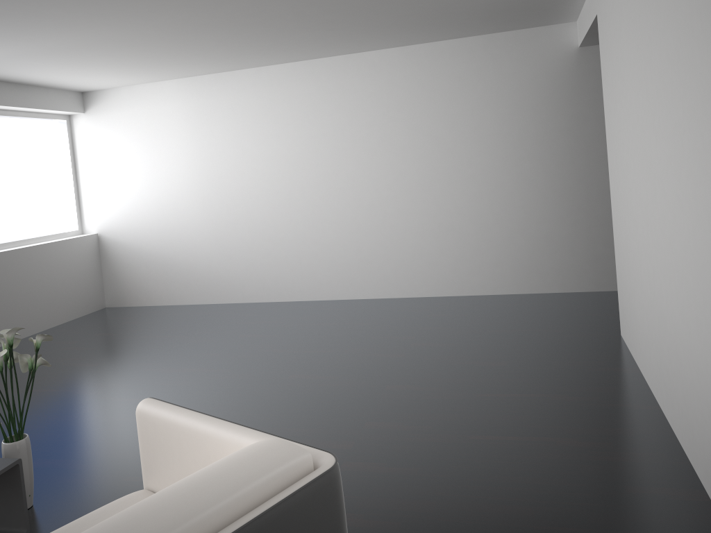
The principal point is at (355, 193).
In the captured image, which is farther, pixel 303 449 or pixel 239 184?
pixel 239 184

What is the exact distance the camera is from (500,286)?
5923mm

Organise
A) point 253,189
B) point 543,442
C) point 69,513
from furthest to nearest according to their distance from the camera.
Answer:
point 253,189 → point 543,442 → point 69,513

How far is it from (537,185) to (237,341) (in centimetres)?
307

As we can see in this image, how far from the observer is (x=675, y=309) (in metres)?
2.61

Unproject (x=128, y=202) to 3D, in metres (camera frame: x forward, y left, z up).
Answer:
(6.95, 2.58, -0.10)

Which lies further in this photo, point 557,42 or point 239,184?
point 239,184

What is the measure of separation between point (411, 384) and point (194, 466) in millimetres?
2138

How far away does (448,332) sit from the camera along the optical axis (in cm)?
479

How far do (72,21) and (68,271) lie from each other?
342 cm

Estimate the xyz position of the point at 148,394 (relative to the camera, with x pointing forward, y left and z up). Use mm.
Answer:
(4003, 1352, -1319)

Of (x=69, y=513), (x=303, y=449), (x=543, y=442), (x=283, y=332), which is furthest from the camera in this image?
(x=283, y=332)

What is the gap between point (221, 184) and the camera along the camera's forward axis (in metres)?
6.63

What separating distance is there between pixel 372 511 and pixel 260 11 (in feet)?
10.5

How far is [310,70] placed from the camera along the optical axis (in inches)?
247

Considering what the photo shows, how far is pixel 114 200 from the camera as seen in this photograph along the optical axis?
700cm

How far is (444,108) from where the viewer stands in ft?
19.5

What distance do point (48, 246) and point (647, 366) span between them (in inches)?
222

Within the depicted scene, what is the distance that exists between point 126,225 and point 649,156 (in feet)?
18.9

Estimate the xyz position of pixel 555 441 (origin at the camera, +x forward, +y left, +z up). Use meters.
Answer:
(2.85, -0.93, -1.16)

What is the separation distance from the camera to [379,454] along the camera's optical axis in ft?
9.46

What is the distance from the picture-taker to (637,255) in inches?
134

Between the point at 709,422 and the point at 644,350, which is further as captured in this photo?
the point at 644,350
